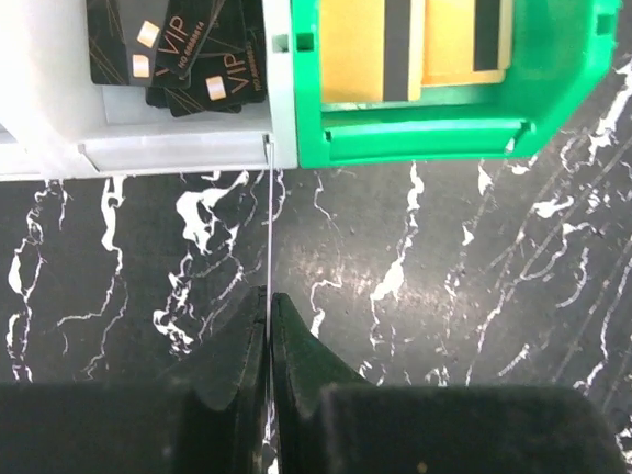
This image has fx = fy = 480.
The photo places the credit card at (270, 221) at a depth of 26.4 cm.
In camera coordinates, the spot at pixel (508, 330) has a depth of 31.0 cm.
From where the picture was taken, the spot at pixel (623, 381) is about 32.2 cm away.
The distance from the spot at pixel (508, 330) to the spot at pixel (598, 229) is 8.0 cm.
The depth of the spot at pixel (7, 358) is 31.1 cm.
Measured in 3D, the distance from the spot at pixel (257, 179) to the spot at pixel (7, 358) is 21.9 cm.
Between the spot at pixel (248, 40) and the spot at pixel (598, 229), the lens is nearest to the spot at pixel (248, 40).
